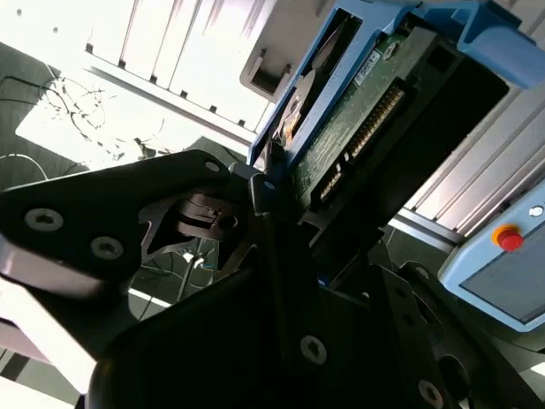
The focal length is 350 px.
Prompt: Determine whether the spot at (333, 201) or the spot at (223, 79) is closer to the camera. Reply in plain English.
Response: Closer: the spot at (333, 201)

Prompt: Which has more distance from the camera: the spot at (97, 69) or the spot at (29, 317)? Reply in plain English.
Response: That's the spot at (97, 69).

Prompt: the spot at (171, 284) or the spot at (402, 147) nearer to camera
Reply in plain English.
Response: The spot at (402, 147) is in front.

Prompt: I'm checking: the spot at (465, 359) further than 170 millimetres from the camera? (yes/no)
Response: No

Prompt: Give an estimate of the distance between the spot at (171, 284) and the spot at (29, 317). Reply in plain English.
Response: Approximately 1790 millimetres.

